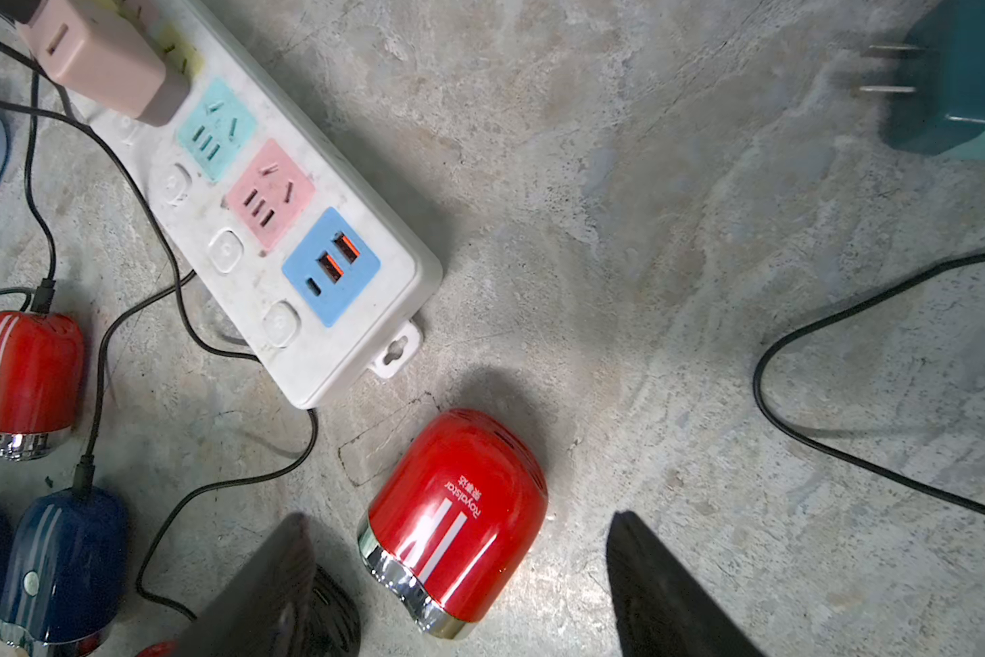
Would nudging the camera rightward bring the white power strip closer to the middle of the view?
No.
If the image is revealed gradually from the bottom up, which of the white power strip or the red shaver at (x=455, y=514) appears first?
The red shaver.
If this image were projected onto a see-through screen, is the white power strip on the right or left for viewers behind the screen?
Right.
